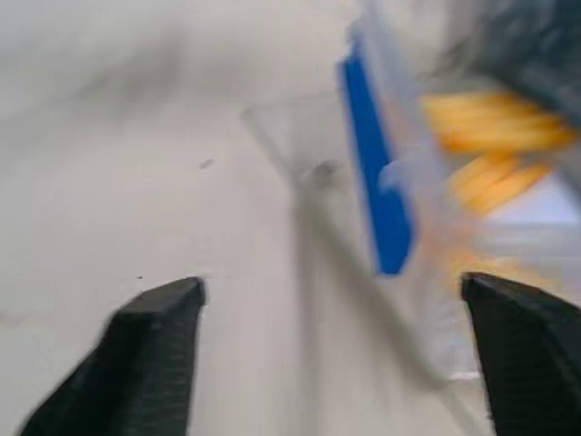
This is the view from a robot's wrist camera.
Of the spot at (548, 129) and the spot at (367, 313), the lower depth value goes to the spot at (367, 313).
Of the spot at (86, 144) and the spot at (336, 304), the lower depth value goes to the spot at (336, 304).
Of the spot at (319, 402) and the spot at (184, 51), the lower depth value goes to the spot at (319, 402).
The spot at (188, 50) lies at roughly 47.3 cm from the camera.
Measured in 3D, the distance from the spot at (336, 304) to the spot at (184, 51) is 31.4 cm.
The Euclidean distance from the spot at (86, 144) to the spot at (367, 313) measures 22.0 cm.
